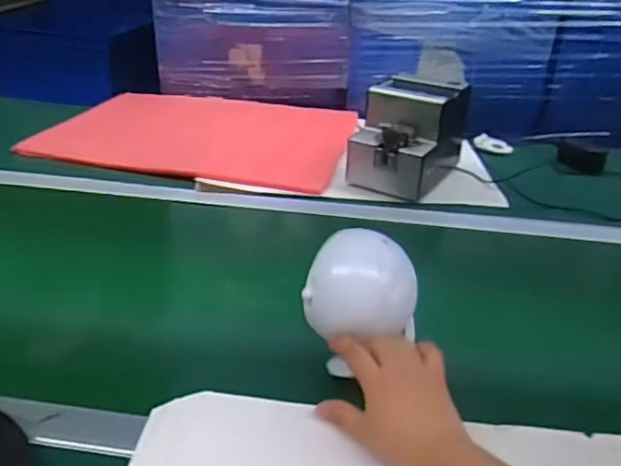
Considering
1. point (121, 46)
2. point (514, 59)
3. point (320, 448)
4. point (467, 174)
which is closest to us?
point (320, 448)

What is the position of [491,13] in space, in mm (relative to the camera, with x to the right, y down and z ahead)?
(356, -434, 1159)

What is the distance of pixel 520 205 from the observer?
2.997ft

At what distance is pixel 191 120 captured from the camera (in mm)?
1152

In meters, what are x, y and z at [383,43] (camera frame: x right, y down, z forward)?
(0.154, -0.401, 1.238)

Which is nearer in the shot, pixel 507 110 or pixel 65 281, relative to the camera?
pixel 65 281

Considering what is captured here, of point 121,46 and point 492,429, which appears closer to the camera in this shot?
point 492,429

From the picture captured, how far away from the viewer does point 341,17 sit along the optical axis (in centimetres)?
120.0

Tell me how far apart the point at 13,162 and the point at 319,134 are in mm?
555

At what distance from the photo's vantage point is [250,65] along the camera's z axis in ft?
4.122

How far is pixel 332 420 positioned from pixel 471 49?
0.946 metres

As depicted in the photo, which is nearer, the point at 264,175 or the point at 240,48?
the point at 264,175

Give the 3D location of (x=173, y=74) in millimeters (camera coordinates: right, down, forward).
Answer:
(-303, -349, 1266)

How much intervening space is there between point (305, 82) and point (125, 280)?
566 millimetres

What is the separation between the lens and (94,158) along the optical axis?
40.42 inches

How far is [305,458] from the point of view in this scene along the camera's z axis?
0.471 m

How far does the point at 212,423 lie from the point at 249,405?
0.120 feet

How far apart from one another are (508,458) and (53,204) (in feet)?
2.877

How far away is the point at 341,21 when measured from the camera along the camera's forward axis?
1.204 meters

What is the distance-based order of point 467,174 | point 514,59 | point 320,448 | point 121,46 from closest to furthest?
point 320,448 → point 467,174 → point 514,59 → point 121,46

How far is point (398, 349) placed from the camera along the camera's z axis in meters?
0.492

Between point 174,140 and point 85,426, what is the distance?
0.701m

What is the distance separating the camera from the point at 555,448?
0.500m
